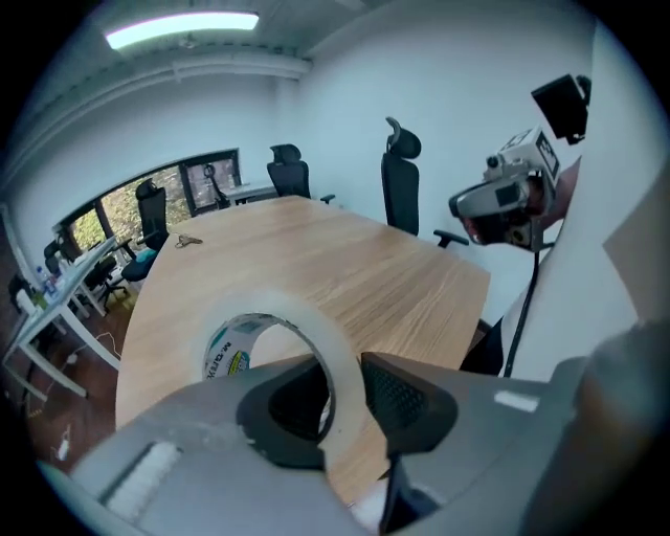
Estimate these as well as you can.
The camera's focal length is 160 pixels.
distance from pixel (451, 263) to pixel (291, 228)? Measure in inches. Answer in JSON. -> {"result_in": 20.0}
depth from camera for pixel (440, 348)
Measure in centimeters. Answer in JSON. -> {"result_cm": 19.0}
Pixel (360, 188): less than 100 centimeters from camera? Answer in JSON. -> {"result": false}
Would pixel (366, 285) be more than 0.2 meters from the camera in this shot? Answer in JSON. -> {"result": true}
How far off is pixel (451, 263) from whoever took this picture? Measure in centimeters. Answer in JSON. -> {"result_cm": 37.9}
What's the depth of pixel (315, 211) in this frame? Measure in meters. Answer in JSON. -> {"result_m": 0.694}
